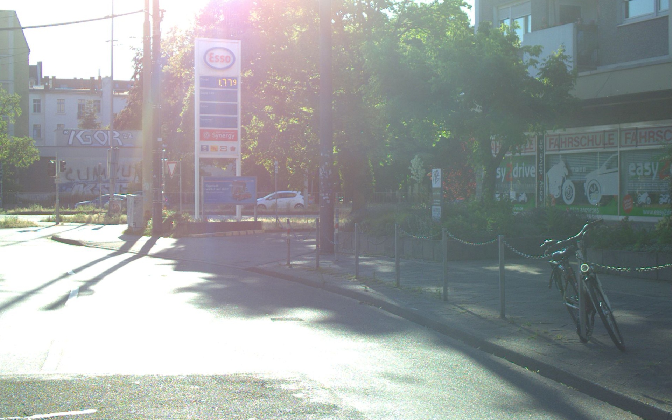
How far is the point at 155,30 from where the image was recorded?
149 feet

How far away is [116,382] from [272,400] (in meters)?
1.46

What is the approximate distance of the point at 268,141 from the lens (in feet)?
169

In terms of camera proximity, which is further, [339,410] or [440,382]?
[440,382]

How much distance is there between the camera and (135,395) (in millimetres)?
9052

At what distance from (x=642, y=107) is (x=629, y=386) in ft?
69.9

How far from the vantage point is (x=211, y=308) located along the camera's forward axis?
1629 centimetres

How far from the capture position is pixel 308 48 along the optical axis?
4945 cm

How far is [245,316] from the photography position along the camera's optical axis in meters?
15.1

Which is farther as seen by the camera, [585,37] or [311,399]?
[585,37]

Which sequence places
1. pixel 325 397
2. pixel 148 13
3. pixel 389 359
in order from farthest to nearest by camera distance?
pixel 148 13 > pixel 389 359 > pixel 325 397

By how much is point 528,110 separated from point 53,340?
15761 millimetres

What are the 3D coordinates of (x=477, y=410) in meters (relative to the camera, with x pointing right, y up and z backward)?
(1.04, -1.46, -8.60)

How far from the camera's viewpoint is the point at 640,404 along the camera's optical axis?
28.0ft

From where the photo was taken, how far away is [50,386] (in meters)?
9.38

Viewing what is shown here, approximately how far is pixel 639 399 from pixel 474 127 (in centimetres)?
2024

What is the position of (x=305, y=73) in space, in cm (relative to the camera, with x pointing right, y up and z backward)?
(-117, 536, -4895)

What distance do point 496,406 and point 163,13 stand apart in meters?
32.9

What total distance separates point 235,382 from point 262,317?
5455 millimetres

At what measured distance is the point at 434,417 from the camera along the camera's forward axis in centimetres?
828

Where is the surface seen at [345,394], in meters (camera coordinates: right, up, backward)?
(0.09, -1.44, -9.24)

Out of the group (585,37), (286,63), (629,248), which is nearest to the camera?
(629,248)

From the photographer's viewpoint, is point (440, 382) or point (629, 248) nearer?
point (440, 382)
